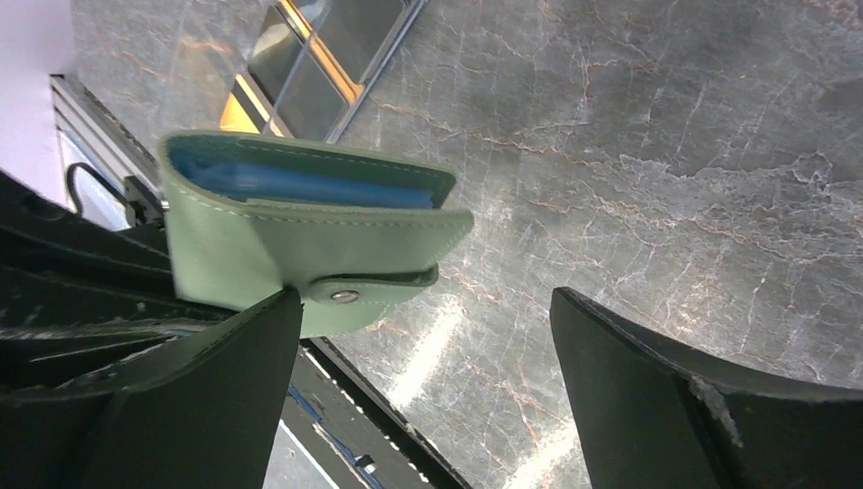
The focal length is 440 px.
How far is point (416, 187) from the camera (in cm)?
12.4
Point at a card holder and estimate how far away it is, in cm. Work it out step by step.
Pixel: (309, 216)
Opposite edges: (165, 217), (440, 259)
Span in the image = √((440 − 165)² + (259 − 217)²) = 278 px
Actual span ≈ 7.3 cm
Distance = focal length × actual span ÷ span in the image = 440 × 7.3 ÷ 278 = 11.6 cm
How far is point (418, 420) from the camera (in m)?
0.328
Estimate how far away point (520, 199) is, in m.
0.227
